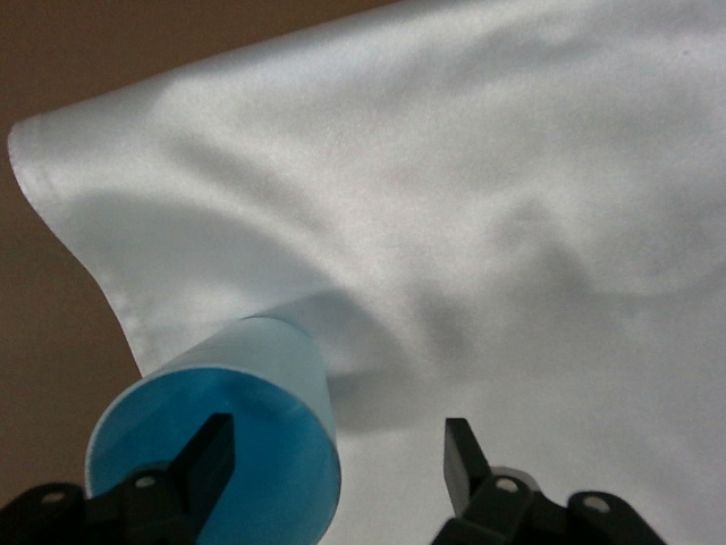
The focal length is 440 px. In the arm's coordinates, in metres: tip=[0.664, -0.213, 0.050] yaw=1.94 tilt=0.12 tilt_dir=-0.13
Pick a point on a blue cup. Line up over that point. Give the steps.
Blue cup: pixel (258, 371)
Going straight down, the gripper lands at: (338, 443)
Gap right in the image ≈ -0.020 m
Gap up in the image ≈ 0.041 m
Image right, in the arm's axes = (cos(yaw), sin(yaw)) = (cos(1.94), sin(1.94)) = (-0.361, 0.933)
Image up, in the arm's axes = (-sin(yaw), cos(yaw)) = (-0.933, -0.361)
Move = gap right × image right + gap up × image up = -0.020 × (-0.361, 0.933) + 0.041 × (-0.933, -0.361) = (-0.031, -0.033) m
Goal = tip + move = (0.664, -0.213) + (-0.031, -0.033) = (0.633, -0.246) m
Distance to move = √((-0.031)² + (-0.033)²) = 0.045 m
Lined up to begin with (within 0.02 m)? 0.045 ≥ 0.02, so no
